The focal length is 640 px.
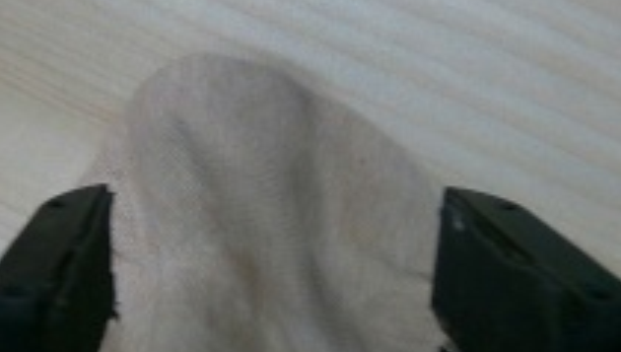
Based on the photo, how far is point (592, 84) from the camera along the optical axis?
0.175m

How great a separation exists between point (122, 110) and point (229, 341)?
0.214 ft

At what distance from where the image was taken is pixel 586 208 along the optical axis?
0.175 meters

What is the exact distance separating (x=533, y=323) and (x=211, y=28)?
0.373ft

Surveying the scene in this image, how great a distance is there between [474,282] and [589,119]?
100mm

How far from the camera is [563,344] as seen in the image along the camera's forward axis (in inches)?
2.91

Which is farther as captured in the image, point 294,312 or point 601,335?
point 294,312

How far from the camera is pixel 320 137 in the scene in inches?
6.54

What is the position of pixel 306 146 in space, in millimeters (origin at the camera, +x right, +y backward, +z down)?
(-2, -164, -7)

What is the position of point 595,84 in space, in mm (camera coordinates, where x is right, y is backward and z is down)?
(71, -176, -23)

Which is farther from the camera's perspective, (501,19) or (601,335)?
(501,19)

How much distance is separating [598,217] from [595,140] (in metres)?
0.020

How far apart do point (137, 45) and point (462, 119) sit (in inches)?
3.36

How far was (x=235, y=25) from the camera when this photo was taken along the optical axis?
16.5 centimetres

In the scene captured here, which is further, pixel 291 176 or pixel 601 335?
pixel 291 176

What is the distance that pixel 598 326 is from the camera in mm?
73

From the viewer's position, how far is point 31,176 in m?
0.158

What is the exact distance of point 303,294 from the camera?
16.5 centimetres

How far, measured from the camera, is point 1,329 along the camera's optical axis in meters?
0.067

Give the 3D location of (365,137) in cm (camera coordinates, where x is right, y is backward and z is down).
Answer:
(1.3, -16.8, -1.0)

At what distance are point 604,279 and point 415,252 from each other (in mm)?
91
